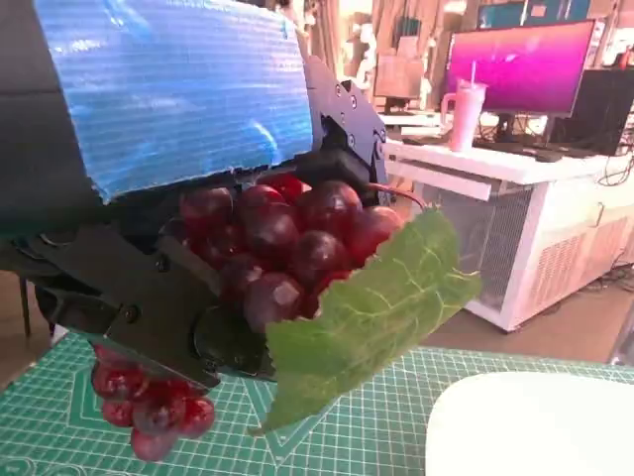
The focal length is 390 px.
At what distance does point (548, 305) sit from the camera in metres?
1.577

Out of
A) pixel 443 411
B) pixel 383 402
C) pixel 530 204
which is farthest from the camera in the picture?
pixel 530 204

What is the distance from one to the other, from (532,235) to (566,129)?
2.308 feet

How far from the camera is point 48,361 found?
0.340m

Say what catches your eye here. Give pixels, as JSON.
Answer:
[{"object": "green leaf", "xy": [370, 307]}, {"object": "grapes", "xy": [286, 243]}]

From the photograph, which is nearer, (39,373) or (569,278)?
(39,373)

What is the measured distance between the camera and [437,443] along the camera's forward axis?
221mm

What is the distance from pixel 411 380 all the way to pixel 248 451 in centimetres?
16.1

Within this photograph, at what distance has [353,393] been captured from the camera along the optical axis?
333 mm

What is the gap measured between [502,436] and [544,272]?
1366 mm

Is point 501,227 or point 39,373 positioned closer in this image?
point 39,373

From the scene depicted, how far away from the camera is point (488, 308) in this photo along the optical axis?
147.0 cm

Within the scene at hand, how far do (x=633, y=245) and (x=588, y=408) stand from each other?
7.248ft

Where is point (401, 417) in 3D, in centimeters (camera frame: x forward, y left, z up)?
(31.1, -6.9, -14.2)

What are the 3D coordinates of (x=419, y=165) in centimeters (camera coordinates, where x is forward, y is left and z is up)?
(143.1, -38.2, 27.8)

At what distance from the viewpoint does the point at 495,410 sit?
268mm

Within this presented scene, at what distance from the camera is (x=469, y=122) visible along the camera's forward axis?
52.63 inches

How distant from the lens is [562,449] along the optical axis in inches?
10.91
